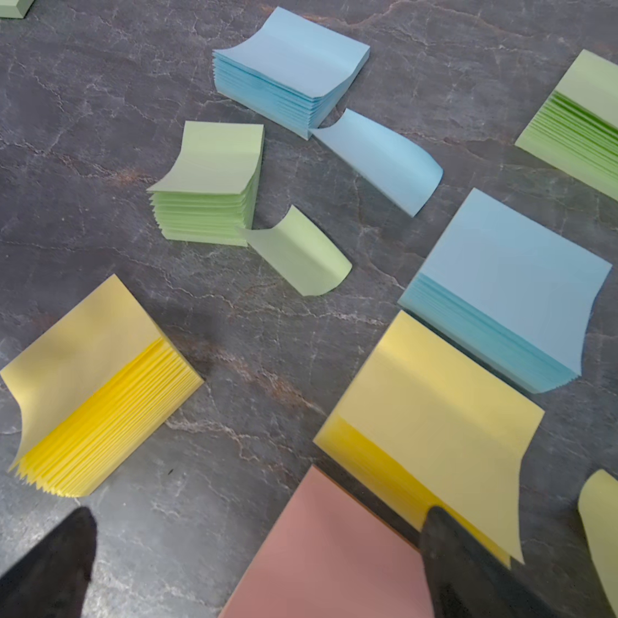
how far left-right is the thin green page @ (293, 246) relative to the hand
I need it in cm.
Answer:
2.1 centimetres right
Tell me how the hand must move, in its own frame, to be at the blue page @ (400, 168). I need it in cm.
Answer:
8.5 centimetres right, 6.5 centimetres up, 17.4 centimetres forward
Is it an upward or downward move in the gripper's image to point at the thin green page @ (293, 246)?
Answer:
up
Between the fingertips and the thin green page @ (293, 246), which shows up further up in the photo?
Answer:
the thin green page @ (293, 246)
